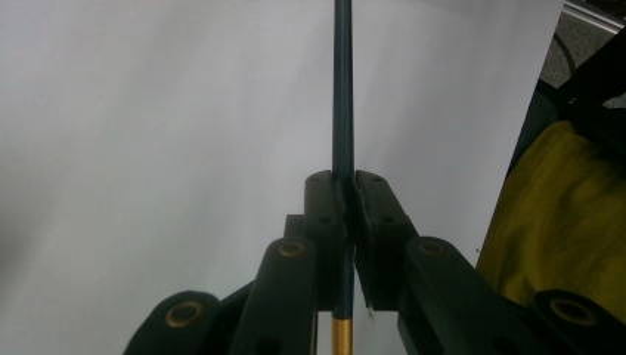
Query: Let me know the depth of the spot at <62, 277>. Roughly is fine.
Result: Roughly 0.16 m from the viewpoint.
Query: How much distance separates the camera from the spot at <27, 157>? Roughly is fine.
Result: Roughly 0.17 m.
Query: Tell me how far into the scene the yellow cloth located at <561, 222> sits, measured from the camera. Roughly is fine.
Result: Somewhere near 0.25 m.
